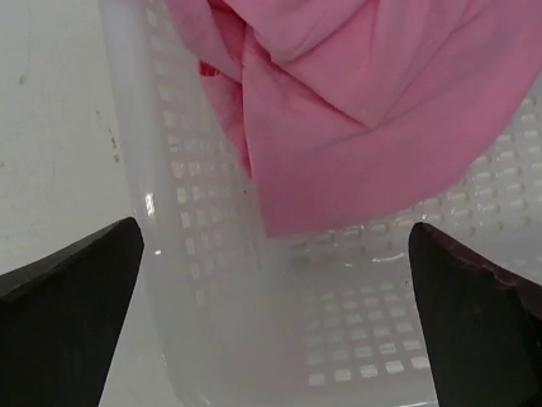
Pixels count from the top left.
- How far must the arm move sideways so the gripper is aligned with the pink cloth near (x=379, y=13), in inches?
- Maybe 1.6 inches to the right.
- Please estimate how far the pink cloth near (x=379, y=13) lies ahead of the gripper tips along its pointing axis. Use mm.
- That'd be 107 millimetres.
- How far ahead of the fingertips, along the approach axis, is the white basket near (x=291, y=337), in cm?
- Looks like 0.5 centimetres.
